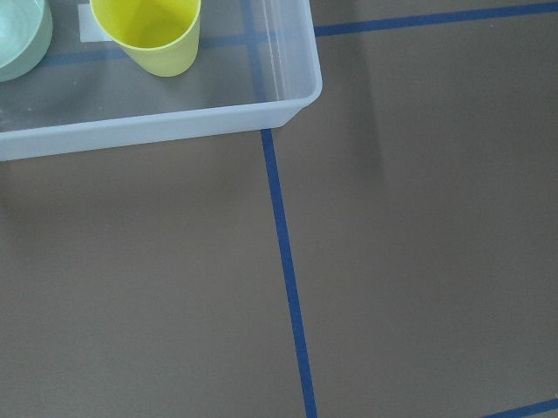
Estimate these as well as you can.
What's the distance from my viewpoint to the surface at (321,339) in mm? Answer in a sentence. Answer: It's 371 millimetres away.
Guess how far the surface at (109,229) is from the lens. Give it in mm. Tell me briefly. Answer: 352 millimetres, roughly.
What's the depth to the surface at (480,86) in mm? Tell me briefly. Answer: Maybe 399 millimetres.
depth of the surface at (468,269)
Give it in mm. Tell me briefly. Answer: About 390 millimetres from the camera.
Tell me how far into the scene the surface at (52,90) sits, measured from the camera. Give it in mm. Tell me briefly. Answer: 353 millimetres, roughly.
